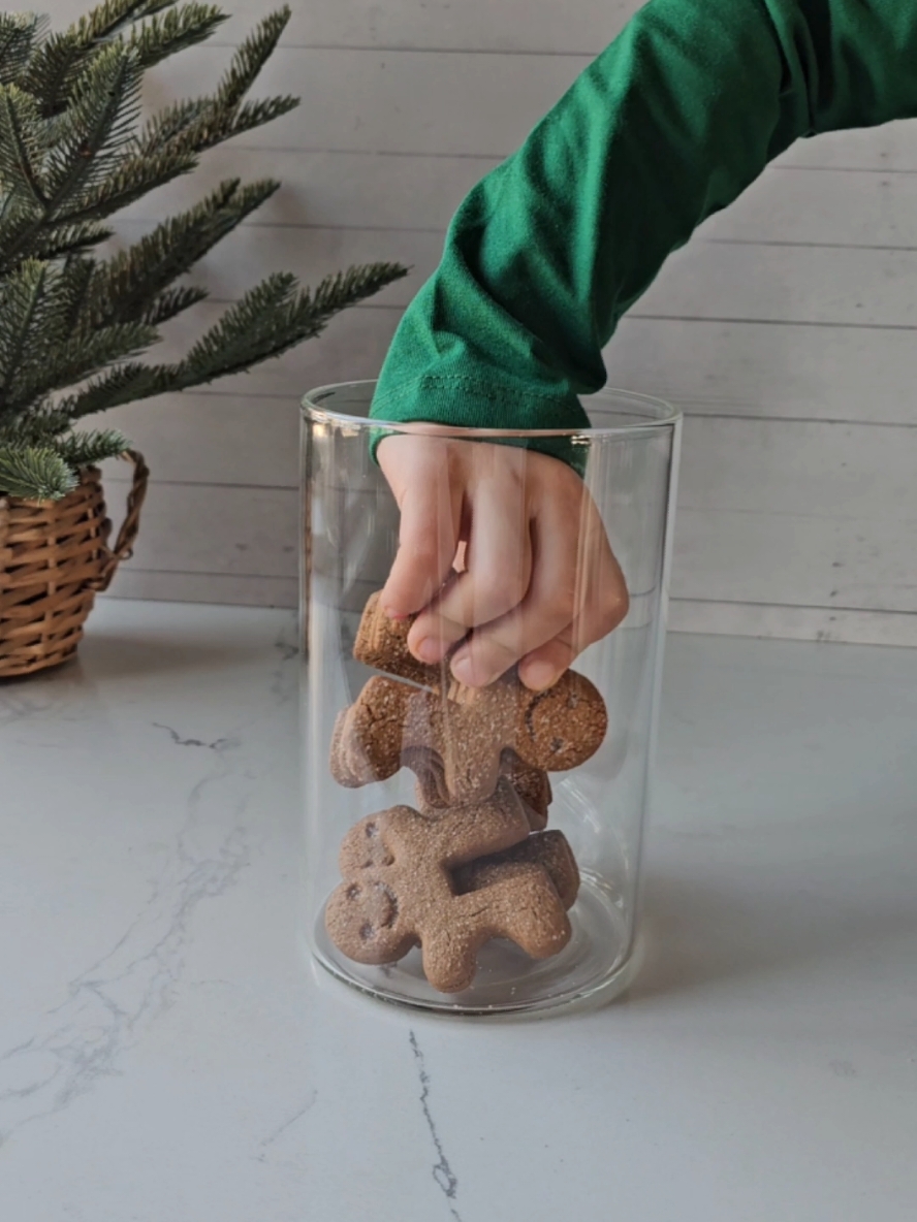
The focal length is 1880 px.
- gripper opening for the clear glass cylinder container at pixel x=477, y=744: 116 mm
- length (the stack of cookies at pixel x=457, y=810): 121 mm
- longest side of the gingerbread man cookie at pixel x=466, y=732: 90 mm
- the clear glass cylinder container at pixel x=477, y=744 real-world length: 195 mm
